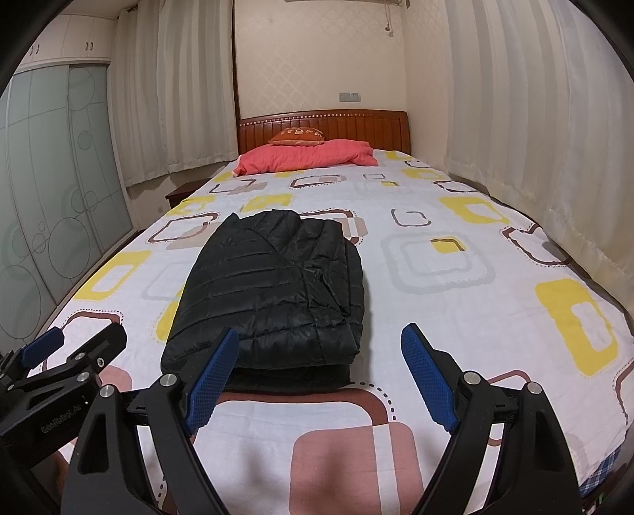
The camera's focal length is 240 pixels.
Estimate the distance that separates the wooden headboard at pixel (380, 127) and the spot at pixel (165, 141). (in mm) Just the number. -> 1723
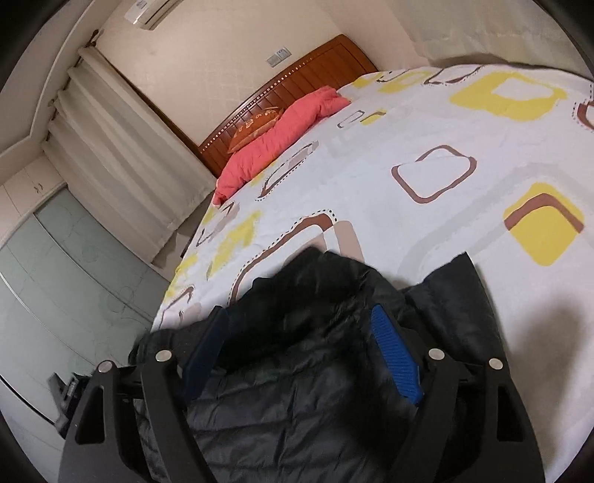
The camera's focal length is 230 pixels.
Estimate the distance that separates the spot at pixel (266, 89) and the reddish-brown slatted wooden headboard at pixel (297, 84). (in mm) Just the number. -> 211
